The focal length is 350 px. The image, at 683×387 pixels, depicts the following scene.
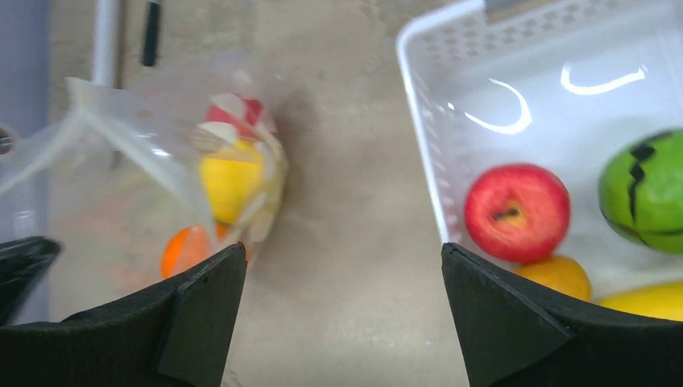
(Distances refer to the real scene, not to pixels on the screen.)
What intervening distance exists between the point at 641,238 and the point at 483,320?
0.188 m

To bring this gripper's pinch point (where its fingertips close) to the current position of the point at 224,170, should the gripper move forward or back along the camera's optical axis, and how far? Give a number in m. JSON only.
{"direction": "forward", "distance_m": 0.130}

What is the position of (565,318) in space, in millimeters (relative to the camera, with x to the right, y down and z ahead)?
(45, 25, 72)

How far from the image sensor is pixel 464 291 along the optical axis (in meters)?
0.124

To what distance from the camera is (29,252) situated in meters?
0.191

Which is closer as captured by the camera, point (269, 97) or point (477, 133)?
point (477, 133)

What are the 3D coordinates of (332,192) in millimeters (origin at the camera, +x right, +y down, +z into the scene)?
(-16, -6, 365)

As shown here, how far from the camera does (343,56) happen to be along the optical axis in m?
0.364

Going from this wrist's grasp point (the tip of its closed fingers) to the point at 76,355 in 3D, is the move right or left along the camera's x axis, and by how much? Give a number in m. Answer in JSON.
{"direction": "left", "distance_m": 0.042}

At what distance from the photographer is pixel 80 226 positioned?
508mm

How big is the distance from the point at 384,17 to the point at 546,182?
0.745 feet

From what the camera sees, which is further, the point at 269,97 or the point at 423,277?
the point at 269,97

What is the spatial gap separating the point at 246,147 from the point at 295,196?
0.107 metres

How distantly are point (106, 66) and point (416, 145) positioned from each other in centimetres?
43.0

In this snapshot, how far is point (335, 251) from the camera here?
36.2 centimetres

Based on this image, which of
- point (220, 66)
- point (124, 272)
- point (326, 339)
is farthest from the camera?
point (124, 272)

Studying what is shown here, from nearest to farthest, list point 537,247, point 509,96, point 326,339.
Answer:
1. point 537,247
2. point 509,96
3. point 326,339

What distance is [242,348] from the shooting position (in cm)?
40.1

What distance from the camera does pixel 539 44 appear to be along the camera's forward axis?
295mm

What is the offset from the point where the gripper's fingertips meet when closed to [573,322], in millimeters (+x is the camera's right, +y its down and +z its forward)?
(46, -2, -80)

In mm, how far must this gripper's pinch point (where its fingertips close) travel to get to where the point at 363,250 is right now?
205

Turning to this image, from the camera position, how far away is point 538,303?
0.084 metres

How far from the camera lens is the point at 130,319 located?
0.073 metres

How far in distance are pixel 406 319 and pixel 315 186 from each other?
0.530 feet

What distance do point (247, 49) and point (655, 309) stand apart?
1.449ft

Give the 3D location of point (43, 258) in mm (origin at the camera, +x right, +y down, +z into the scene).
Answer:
(-174, 34, 197)

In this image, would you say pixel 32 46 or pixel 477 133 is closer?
pixel 477 133
